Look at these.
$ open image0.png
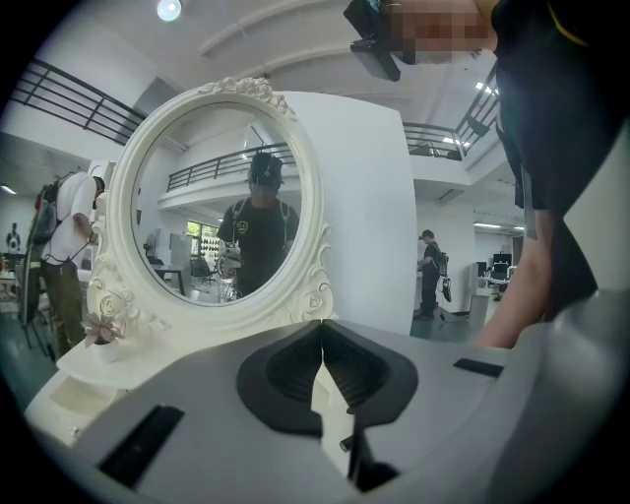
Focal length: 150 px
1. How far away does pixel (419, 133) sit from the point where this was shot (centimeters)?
Depth: 232.4 cm.
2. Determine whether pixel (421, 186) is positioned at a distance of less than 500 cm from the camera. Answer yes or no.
yes
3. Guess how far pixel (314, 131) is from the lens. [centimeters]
It's 79.5 cm away.
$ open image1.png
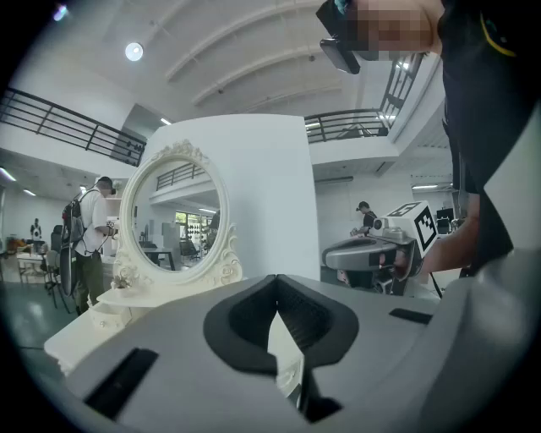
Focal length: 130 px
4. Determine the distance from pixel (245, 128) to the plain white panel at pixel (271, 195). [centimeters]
Approximately 76.3 cm.
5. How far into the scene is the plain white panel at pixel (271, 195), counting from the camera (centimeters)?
About 90.2 cm from the camera.
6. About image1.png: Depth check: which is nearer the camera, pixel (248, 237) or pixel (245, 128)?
Pixel (248, 237) is in front.
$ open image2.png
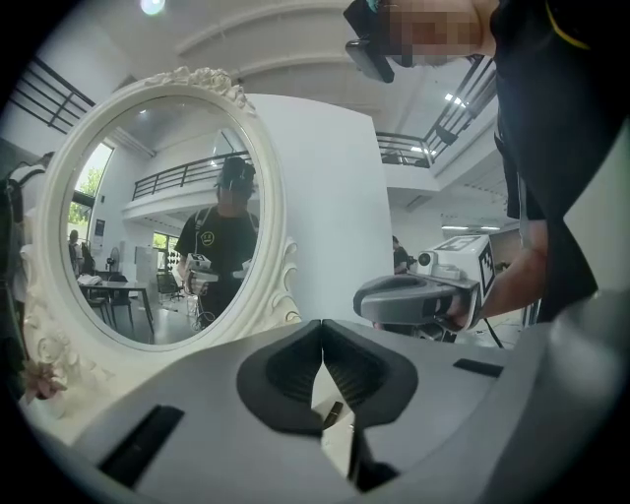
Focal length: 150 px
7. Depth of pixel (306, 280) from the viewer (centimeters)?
Approximately 64.1 cm.
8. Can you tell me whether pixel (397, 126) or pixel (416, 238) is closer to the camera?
Pixel (397, 126), by the look of it.
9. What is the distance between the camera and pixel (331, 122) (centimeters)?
It's 73.5 cm away.
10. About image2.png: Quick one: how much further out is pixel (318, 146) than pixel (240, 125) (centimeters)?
My estimate is 41.0 cm.
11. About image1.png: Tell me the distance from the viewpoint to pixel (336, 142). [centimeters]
I'd say 237.6 cm.
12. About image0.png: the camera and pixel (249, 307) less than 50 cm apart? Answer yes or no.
yes
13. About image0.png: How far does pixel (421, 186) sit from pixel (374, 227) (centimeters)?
It's about 273.2 cm.
